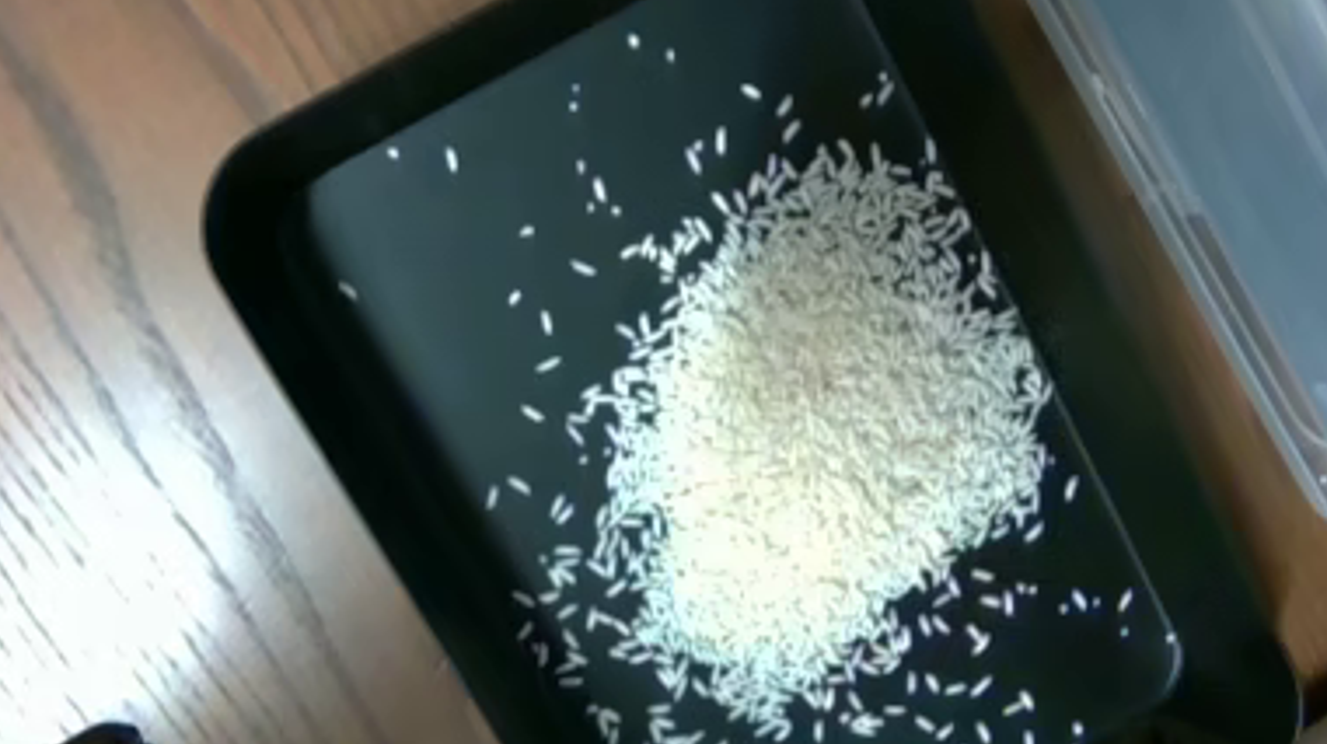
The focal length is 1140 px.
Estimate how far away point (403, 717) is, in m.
0.32
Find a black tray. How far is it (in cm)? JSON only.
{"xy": [375, 256], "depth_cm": 29.8}
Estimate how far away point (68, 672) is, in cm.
30.6
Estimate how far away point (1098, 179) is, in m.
0.32
